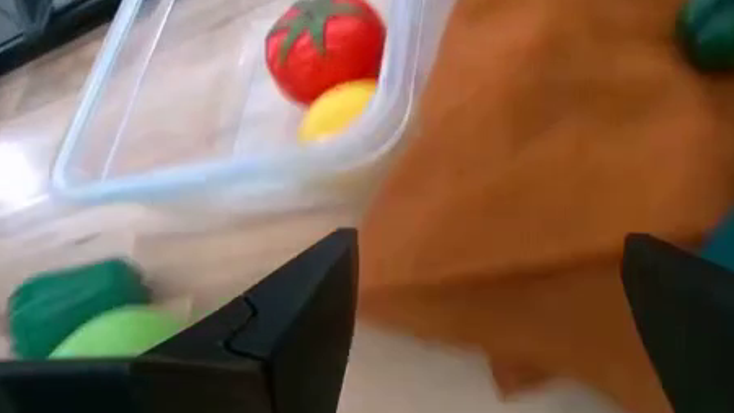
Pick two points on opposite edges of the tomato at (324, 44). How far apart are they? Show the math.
Real size ~ 5.1 cm
Edge pixels: (270, 72), (378, 18)
Apparent size = sqrt((378 - 270)**2 + (72 - 18)**2) = 121 px
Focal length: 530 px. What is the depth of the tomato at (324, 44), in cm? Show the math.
Depth = focal length * real size / apparent size = 530 * 5.1 / 121 = 22.3 cm
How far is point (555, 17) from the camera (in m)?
0.16
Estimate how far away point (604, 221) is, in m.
0.14
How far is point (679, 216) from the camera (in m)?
0.14
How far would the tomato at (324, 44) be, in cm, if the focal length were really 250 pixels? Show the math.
Depth = focal length * real size / apparent size = 250 * 5.1 / 121 = 10.5 cm
